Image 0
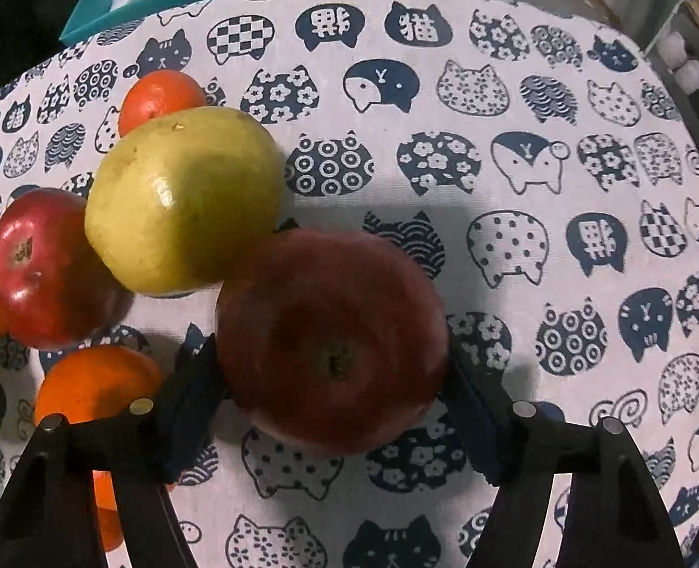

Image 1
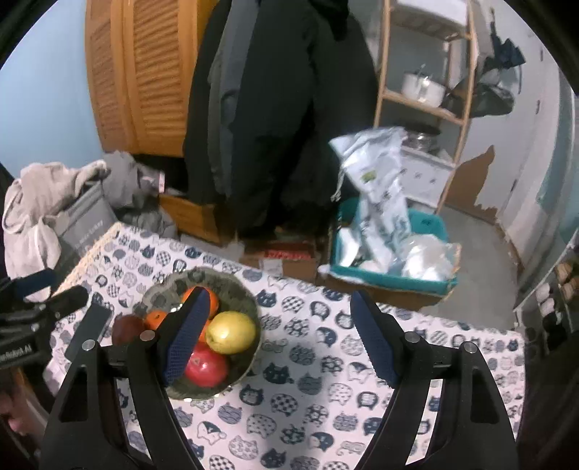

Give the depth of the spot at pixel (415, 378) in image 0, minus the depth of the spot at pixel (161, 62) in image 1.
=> -40.1 cm
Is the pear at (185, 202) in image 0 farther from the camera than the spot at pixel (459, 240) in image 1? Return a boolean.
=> false
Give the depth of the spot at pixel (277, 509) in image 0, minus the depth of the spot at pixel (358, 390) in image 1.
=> -16.2 cm
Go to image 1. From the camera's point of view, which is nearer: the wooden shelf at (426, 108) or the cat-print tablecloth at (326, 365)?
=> the cat-print tablecloth
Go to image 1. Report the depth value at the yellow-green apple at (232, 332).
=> 27.8 cm
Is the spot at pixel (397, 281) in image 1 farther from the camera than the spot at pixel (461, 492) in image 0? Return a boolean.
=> true
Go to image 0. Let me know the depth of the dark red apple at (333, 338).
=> 7.5 cm
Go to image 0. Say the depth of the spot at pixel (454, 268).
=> 14.0 cm
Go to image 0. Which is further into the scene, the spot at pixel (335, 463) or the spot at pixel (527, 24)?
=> the spot at pixel (527, 24)
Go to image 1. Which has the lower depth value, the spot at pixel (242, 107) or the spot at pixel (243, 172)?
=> the spot at pixel (242, 107)
